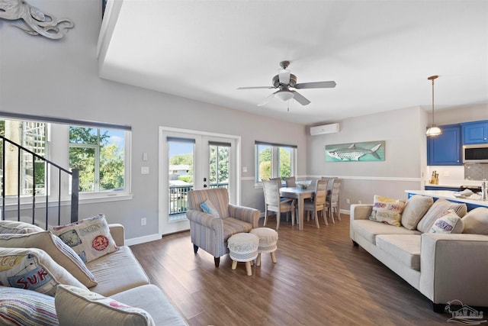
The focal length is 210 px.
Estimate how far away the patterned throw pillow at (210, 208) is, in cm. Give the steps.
Edges: (205, 200), (218, 217)
Physical size ≈ 31.0 cm
Size in the image = √((218 − 205)² + (217 − 200)²) = 21 px
Depth = focal length × physical size ÷ size in the image = 210 × 31.0 ÷ 21 = 310.0 cm
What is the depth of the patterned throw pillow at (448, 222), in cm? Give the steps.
Edges: (429, 229), (463, 228)
Physical size ≈ 33.4 cm
Size in the image = √((463 − 429)² + (229 − 228)²) = 34 px
Depth = focal length × physical size ÷ size in the image = 210 × 33.4 ÷ 34 = 206.3 cm
